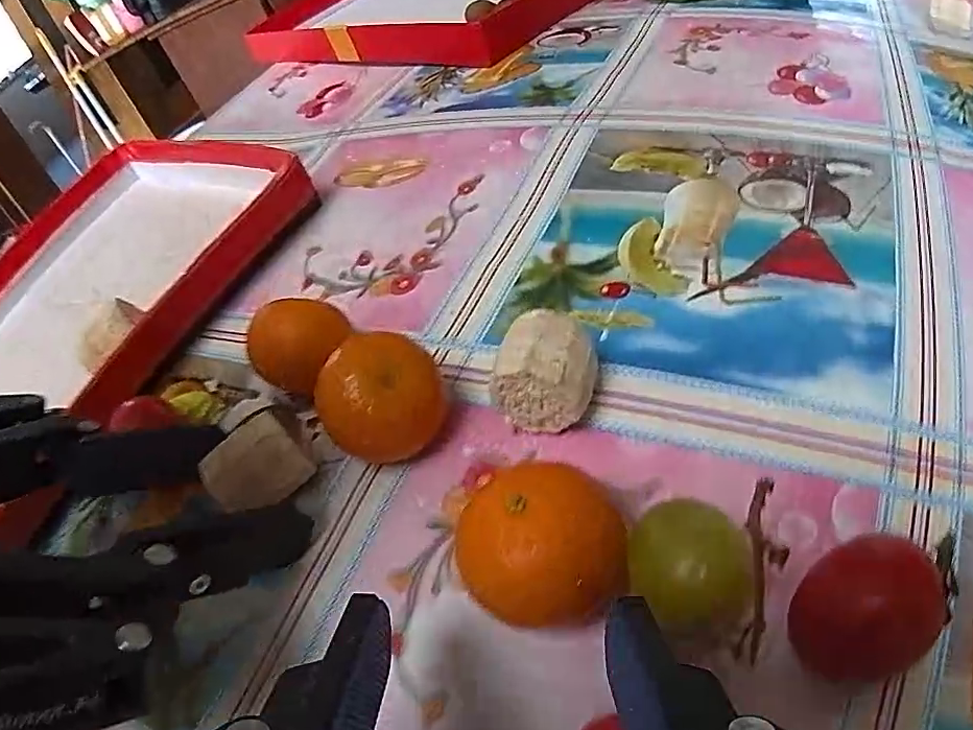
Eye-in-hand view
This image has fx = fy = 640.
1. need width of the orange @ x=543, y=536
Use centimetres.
3.5 cm
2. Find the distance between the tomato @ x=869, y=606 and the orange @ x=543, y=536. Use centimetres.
6.3 cm
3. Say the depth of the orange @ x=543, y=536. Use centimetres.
12.2 cm
